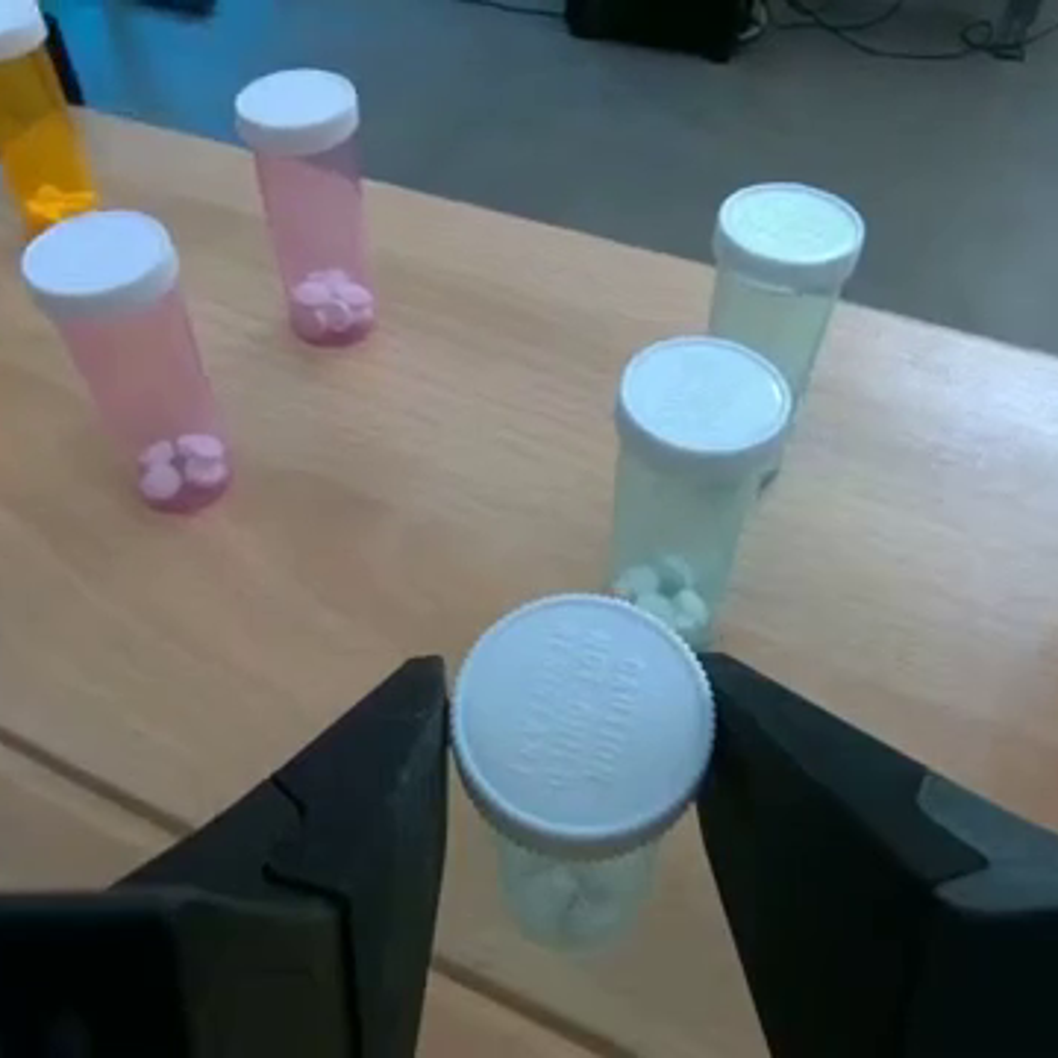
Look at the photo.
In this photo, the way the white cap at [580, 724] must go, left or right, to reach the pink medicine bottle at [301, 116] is left.
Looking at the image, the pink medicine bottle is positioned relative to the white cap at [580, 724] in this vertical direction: up.
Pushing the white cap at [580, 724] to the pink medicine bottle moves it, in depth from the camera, farther
